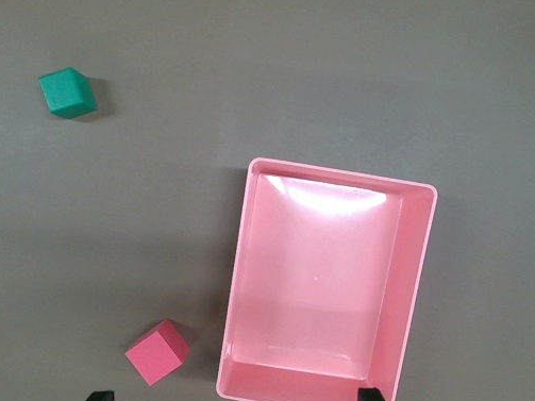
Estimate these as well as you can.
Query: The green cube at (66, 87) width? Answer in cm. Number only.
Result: 6.2
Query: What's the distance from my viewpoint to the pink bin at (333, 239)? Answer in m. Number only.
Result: 0.617
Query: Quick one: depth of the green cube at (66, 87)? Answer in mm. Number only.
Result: 550
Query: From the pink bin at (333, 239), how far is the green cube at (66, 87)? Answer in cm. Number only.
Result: 42.8
